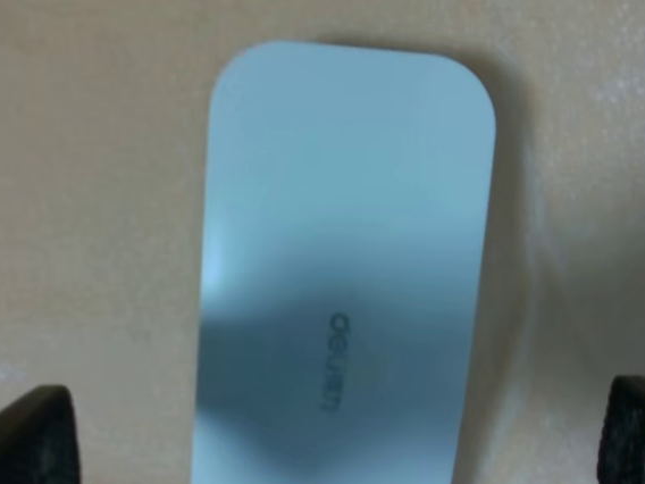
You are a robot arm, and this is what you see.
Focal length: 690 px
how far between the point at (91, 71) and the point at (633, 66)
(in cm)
About 13.6 cm.
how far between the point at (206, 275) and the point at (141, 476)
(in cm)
About 7.4 cm.
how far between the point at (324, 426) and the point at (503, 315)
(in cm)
About 6.2 cm.
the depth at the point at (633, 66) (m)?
About 0.179 m.
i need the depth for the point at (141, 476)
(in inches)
About 7.6 in.
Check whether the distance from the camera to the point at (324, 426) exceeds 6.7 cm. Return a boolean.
True
